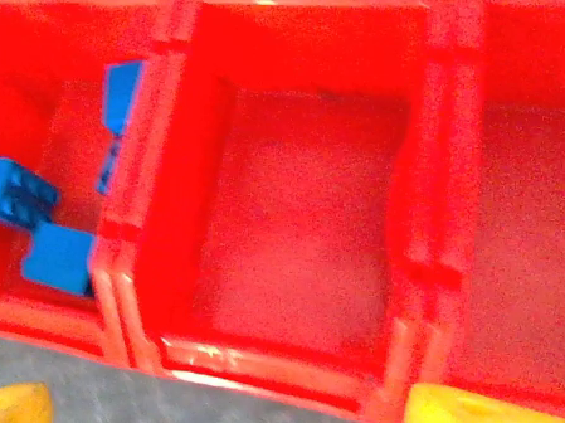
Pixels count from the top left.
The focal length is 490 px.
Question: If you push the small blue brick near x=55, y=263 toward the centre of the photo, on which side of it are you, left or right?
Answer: Left.

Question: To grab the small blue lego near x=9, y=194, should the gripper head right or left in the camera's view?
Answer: Left.

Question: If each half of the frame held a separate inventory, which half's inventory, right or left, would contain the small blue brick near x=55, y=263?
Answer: Left.

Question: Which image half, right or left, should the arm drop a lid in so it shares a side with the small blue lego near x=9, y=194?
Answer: Left.

